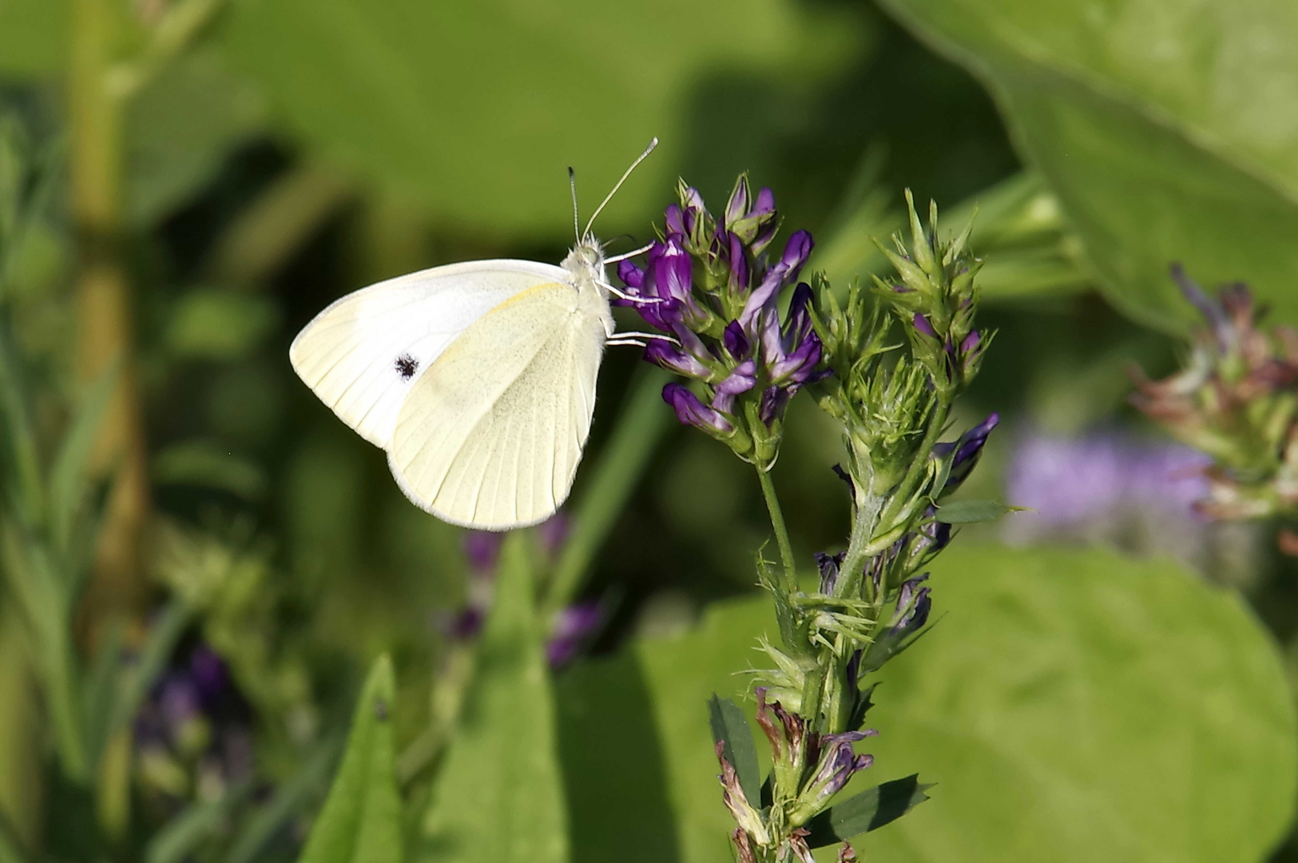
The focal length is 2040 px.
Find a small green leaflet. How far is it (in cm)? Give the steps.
Location: (867, 811)
Endpoints: (807, 837), (930, 785)
Apparent size = √((930 - 807)² + (837 - 785)²) = 134 px
Physical size ≈ 1.2 cm
Distance = focal length · physical size / apparent size = 2040 · 1.2 / 134 = 18.3 cm
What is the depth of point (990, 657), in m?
0.273
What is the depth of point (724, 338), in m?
0.190
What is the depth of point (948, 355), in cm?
18.0
